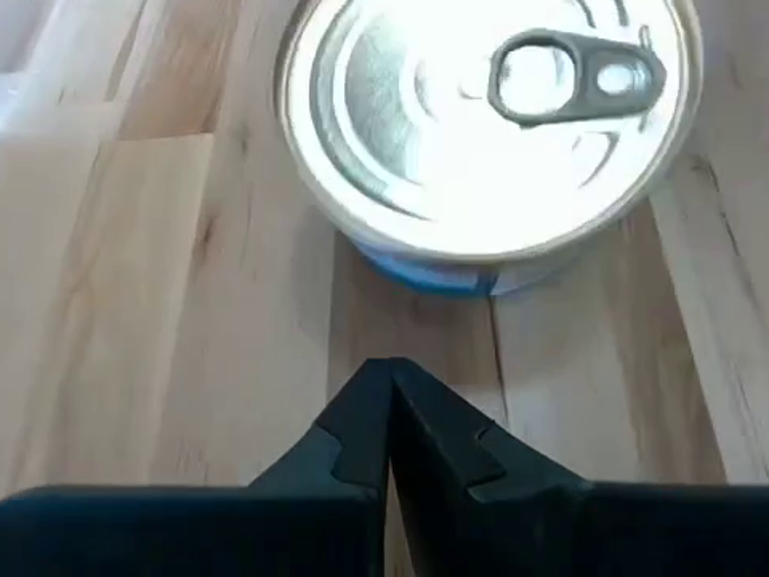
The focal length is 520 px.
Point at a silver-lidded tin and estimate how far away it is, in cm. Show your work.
Pixel: (486, 114)
Endpoints: (292, 147), (676, 147)
Size in the image = 676 − 292 = 384 px
Physical size ≈ 7.2 cm
Distance from the camera = focal length × physical size / size in the image = 520 × 7.2 / 384 = 9.8 cm
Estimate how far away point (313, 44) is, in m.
0.111
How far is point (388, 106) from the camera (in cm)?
10.6
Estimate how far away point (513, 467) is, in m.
0.061
